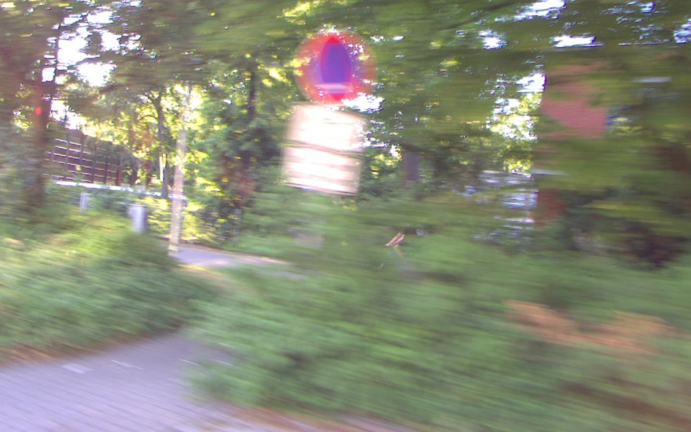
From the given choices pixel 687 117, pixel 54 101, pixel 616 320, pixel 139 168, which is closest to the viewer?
pixel 616 320

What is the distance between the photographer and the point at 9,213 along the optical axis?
317 inches

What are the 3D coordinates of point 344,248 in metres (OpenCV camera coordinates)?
(-0.02, 0.26, 4.67)

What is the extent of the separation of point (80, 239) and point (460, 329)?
6299 millimetres

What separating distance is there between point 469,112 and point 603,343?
199 centimetres

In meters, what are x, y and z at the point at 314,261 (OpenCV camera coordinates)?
(-1.17, 1.60, 20.51)

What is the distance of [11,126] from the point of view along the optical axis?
864 centimetres

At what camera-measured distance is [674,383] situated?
3569mm

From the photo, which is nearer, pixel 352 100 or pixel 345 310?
pixel 345 310

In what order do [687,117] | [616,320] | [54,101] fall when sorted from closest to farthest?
1. [616,320]
2. [687,117]
3. [54,101]

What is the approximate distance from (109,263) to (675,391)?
288 inches

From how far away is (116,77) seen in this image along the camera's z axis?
26.3 ft

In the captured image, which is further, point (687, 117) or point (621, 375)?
point (687, 117)

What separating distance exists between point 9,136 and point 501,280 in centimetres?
814

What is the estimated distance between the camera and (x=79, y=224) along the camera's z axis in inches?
352

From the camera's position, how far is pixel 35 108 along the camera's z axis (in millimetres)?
8703

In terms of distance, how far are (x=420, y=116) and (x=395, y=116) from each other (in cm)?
28

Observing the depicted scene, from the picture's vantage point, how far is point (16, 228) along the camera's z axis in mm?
8034

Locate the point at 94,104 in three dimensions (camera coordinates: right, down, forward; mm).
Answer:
(-4758, -2036, 10340)

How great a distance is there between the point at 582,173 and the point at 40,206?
8222mm

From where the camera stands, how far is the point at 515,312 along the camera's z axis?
5.09 m

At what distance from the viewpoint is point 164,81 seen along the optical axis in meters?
7.68

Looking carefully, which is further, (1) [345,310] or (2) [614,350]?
(1) [345,310]
